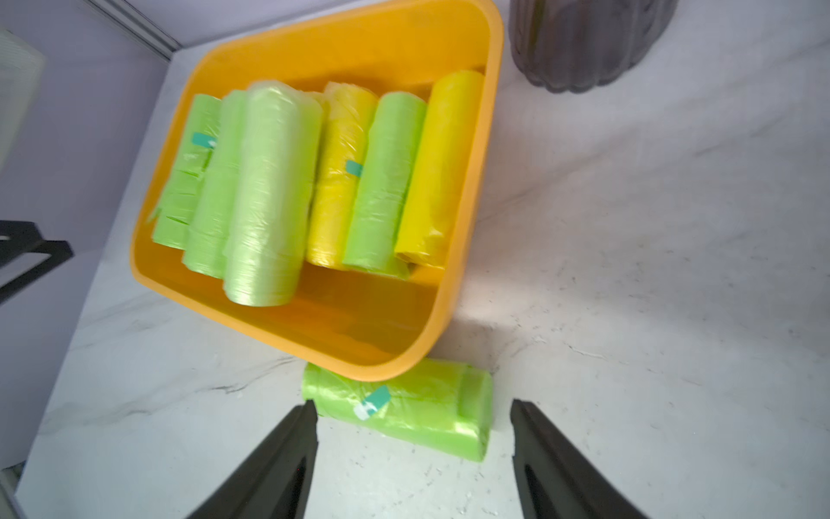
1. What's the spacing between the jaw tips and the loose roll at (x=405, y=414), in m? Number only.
0.085
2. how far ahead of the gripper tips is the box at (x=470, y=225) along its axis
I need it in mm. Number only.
88
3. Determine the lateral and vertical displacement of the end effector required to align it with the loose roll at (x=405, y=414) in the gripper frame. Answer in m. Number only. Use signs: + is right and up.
-0.004, -0.067
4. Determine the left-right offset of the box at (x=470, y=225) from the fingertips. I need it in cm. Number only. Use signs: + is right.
3.2
